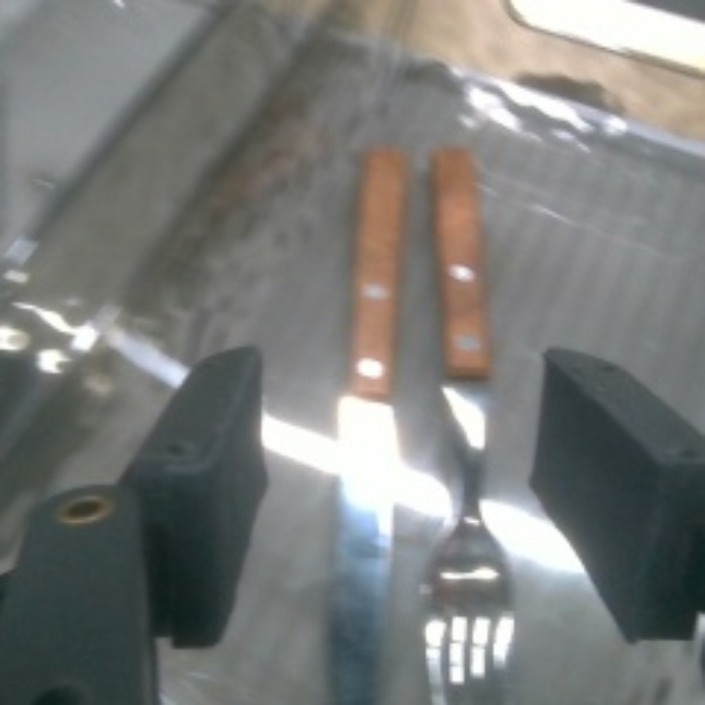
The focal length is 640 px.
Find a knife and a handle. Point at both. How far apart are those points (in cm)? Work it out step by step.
Knife: at (368, 415), depth ≈ 21.0 cm
Handle: at (459, 212), depth ≈ 22.7 cm
Gap across the image ≈ 7.8 cm
Depth gap = 22.7 − 21.0 = 1.7 cm
Total distance = √(gap across the image² + depth gap²) = √(7.8² + 1.7²) = 8.0 cm
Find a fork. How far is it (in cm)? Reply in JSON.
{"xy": [465, 588], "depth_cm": 18.8}
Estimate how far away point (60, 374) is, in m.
0.162
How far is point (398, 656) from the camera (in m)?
0.181
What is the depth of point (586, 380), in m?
0.089
